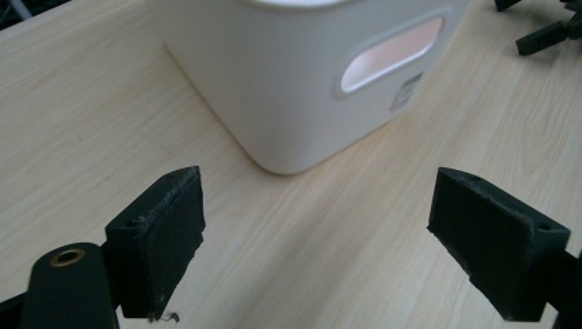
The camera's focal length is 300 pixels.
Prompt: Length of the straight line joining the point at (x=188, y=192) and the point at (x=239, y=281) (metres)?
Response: Straight-line distance, the point at (x=188, y=192) to the point at (x=239, y=281): 0.137 metres.

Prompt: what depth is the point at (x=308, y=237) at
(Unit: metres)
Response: The camera is separated from the point at (x=308, y=237) by 0.219 metres.

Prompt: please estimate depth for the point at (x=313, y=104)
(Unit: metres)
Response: The point at (x=313, y=104) sits 0.169 metres from the camera.

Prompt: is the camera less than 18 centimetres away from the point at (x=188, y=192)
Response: yes

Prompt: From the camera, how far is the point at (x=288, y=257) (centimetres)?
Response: The camera sees the point at (x=288, y=257) at a depth of 21.1 centimetres.

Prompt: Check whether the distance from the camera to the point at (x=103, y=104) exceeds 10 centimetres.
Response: yes

